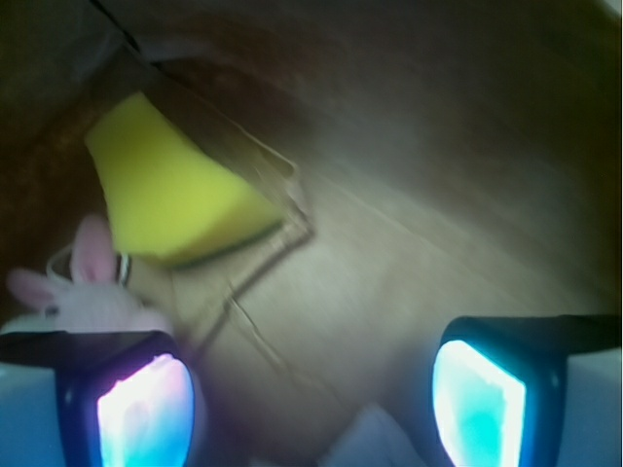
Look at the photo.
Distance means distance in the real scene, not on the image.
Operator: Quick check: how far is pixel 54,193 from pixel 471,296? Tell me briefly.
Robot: About 0.165 m, straight-line.
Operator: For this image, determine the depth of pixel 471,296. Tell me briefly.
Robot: I'd estimate 0.108 m.
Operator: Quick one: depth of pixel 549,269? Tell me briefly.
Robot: Roughly 0.106 m.
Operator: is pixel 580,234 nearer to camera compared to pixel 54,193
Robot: yes
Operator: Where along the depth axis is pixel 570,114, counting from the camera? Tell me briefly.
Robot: About 0.078 m from the camera.
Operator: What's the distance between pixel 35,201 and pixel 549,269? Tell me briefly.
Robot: Close to 0.199 m.
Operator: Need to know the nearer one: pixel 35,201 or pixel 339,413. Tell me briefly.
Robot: Pixel 339,413 is closest.
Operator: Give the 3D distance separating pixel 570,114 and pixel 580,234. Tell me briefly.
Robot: It's about 0.042 m.
